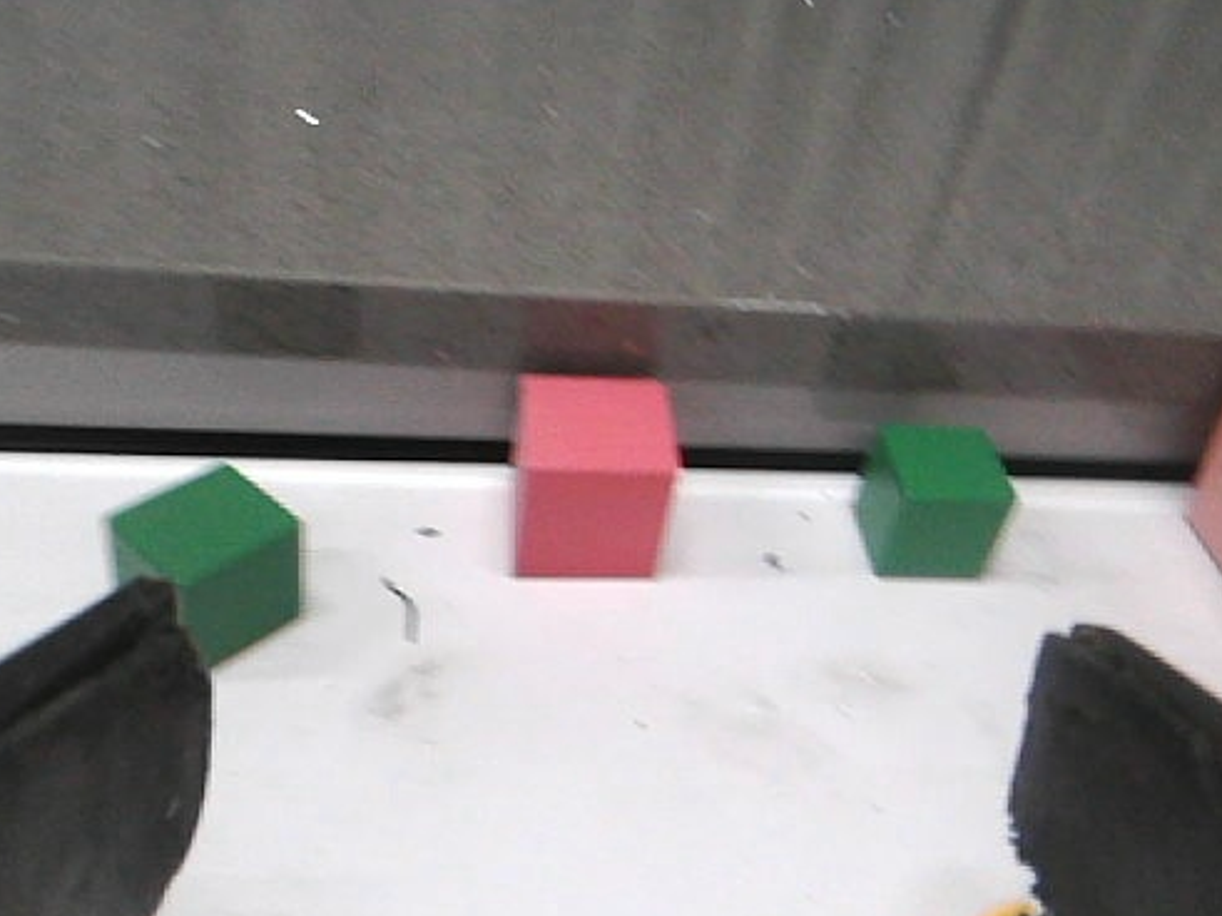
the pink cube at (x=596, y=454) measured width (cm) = 5.9
